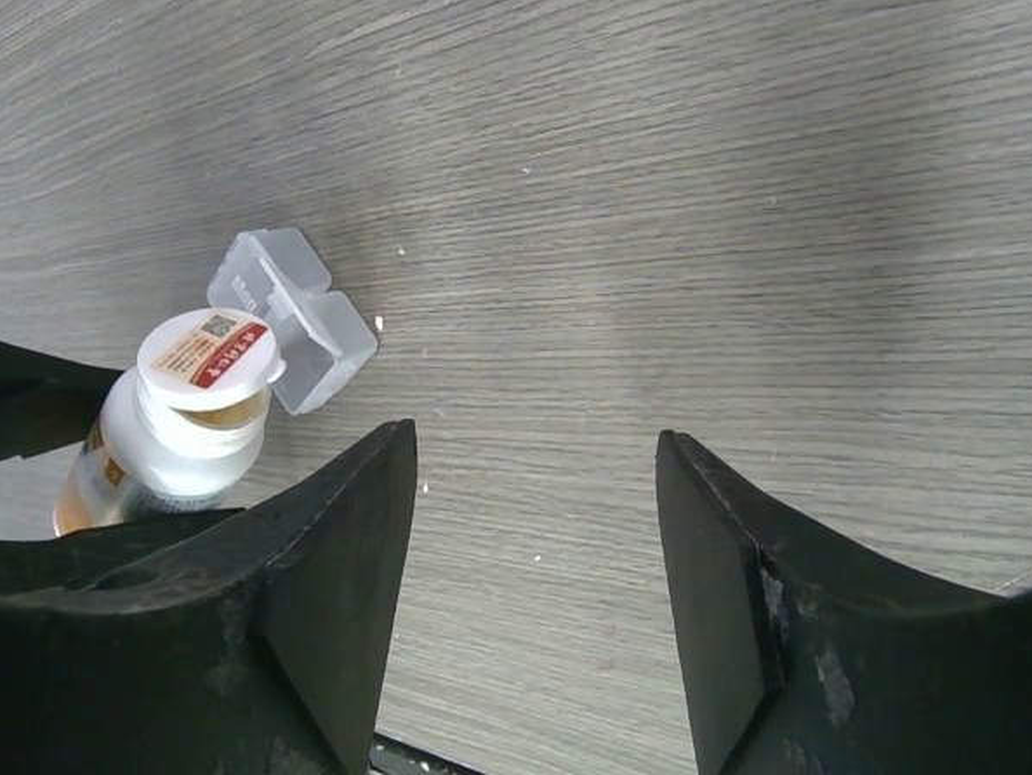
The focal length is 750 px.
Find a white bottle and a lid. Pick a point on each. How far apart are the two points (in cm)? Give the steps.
White bottle: at (174, 443), depth ~ 22.5 cm
Lid: at (211, 358), depth ~ 22.0 cm
Offset across the image ~ 2.9 cm
Depth offset = 22.5 - 22.0 = 0.5 cm
Straight-line distance = sqrt(offset across the image**2 + depth offset**2) = sqrt(2.9**2 + 0.5**2) = 2.9 cm
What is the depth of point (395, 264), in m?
0.250
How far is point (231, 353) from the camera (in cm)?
22.3
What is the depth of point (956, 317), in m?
0.165
